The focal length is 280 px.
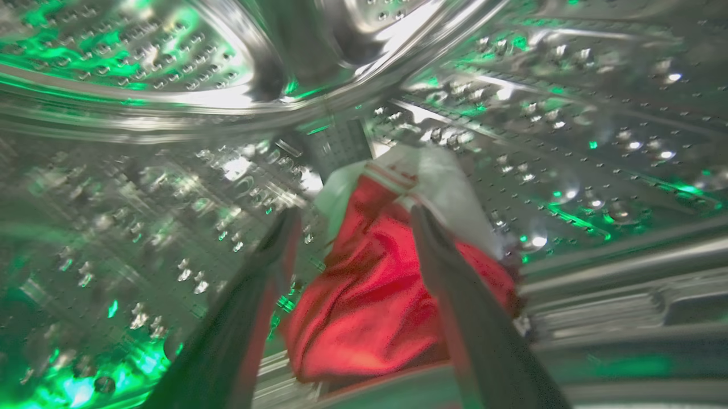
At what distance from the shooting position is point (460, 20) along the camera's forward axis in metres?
0.259

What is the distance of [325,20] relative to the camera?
254 millimetres

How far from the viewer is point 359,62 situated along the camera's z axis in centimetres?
29.3

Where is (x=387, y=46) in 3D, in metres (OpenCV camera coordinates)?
(0.026, -0.154, 0.283)

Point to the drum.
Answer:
(142, 170)

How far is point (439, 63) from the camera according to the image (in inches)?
11.13

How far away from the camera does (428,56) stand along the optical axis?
0.284 metres

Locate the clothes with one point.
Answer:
(369, 307)

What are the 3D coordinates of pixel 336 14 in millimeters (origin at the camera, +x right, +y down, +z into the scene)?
(-22, -167, 251)

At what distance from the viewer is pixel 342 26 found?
0.263 m

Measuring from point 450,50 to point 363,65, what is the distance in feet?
0.289

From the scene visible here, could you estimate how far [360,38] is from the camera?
275mm

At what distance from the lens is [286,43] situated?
0.269m
